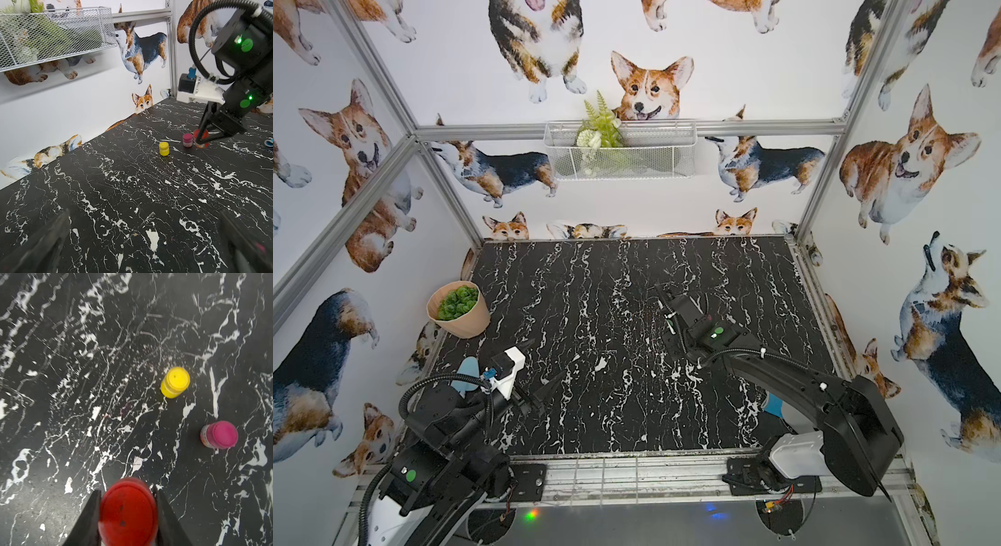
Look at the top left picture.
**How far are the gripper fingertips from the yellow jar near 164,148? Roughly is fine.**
42 centimeters

